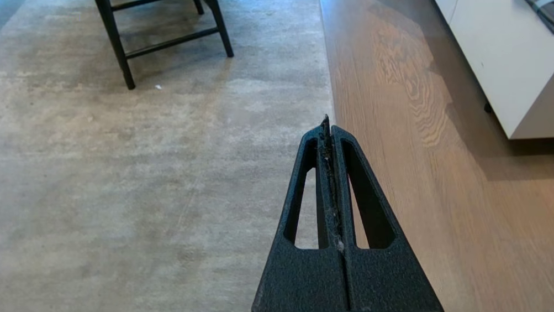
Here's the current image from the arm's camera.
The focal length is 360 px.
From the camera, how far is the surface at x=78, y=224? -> It's about 104.7 centimetres away.
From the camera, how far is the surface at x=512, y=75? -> It's about 95.9 centimetres away.
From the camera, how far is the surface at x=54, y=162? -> It's about 119.3 centimetres away.
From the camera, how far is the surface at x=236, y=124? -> It's about 124.4 centimetres away.
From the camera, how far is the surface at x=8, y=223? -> It's about 106.7 centimetres away.
